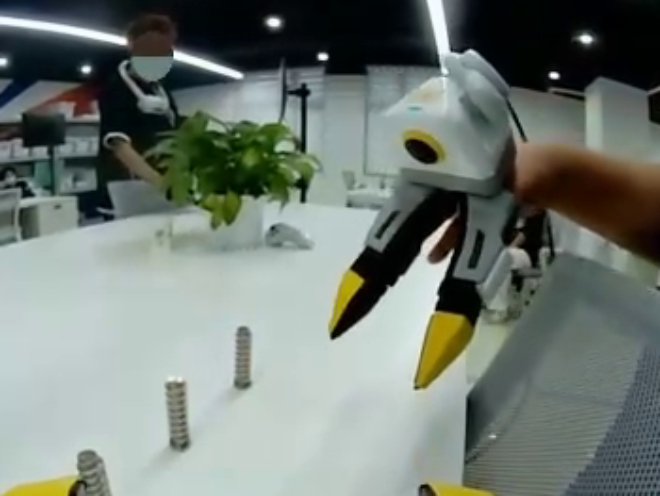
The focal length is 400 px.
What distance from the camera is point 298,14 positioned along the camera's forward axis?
12.853ft

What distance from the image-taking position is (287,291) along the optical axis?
25.30 inches

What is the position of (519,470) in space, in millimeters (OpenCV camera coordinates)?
(149, 156, 239)

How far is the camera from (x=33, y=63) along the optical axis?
3879 millimetres

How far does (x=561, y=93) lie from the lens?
433.4cm

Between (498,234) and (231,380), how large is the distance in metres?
0.267

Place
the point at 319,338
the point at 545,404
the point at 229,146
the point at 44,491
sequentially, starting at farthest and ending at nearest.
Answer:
the point at 229,146
the point at 319,338
the point at 545,404
the point at 44,491

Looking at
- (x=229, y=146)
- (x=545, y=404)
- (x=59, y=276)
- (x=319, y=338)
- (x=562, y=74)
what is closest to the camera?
(x=545, y=404)

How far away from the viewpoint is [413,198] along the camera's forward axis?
0.284 m

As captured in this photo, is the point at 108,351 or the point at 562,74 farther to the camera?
the point at 562,74

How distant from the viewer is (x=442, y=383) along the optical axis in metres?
0.382

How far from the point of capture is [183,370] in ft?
1.185

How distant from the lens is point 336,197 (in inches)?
201.13

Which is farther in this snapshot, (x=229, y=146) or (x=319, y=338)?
(x=229, y=146)

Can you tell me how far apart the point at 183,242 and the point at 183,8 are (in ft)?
12.733

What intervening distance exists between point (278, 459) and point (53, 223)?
3352mm

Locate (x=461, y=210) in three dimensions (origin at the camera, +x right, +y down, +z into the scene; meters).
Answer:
(0.091, -0.028, 0.266)

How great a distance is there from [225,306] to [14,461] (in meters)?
0.375

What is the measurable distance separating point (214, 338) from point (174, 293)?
0.189m

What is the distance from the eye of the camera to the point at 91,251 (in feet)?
2.809

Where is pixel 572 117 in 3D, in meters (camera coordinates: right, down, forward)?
(3.207, -1.774, 4.326)

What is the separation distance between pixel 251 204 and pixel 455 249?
73.4 cm
